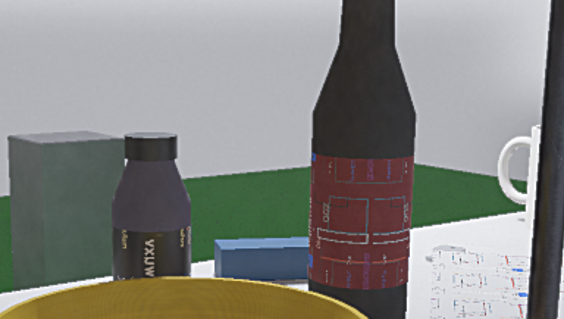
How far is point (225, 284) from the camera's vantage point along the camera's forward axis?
1.581 feet

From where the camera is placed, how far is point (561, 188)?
51.8cm

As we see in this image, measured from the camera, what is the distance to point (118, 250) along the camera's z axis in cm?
53.5

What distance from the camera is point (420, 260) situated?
795 mm

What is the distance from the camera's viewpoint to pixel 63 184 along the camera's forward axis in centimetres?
274.3

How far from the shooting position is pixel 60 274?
2.77 m
